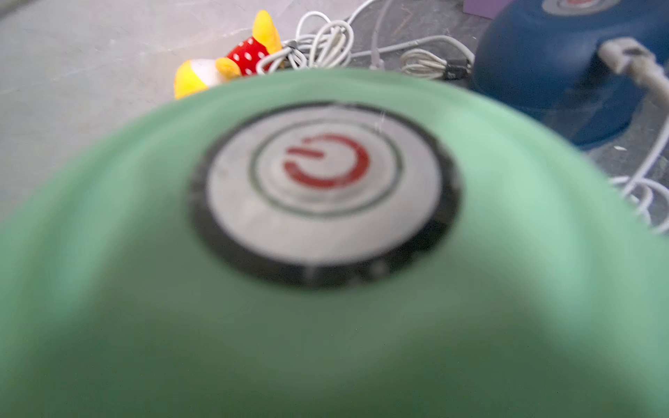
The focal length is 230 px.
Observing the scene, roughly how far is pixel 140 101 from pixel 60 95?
10.0cm

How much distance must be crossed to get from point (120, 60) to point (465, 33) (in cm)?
54.3

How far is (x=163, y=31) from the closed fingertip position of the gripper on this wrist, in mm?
528

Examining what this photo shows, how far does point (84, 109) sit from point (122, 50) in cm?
11.3

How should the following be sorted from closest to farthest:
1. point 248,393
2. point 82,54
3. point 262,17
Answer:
1. point 248,393
2. point 262,17
3. point 82,54

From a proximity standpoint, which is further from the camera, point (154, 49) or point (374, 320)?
point (154, 49)

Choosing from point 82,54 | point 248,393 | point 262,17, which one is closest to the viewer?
point 248,393

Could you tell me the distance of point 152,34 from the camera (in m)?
0.393

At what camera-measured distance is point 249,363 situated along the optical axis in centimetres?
6.1

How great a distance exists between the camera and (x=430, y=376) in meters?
0.059

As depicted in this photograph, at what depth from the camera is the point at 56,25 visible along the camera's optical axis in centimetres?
33.3

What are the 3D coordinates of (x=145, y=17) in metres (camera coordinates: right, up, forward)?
(-0.306, 0.277, 0.379)

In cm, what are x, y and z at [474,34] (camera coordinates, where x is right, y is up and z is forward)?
(19.5, 21.5, 32.5)

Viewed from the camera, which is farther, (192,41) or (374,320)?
(192,41)

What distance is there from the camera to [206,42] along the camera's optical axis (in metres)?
0.438

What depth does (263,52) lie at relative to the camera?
0.344 m

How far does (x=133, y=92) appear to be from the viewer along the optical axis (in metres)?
0.416

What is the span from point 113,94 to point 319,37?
0.367 meters

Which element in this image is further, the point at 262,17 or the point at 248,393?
the point at 262,17

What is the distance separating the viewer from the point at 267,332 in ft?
0.214

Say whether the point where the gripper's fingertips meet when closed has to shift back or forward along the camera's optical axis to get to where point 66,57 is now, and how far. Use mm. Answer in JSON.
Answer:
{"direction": "forward", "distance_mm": 257}

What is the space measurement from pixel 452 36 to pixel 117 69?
536 millimetres

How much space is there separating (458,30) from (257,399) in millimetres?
446

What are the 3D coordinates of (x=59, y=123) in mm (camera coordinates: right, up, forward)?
(-450, 116, 382)

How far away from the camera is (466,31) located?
334mm

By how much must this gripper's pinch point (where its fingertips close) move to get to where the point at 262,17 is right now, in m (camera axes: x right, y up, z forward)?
(-0.102, 0.295, 0.240)
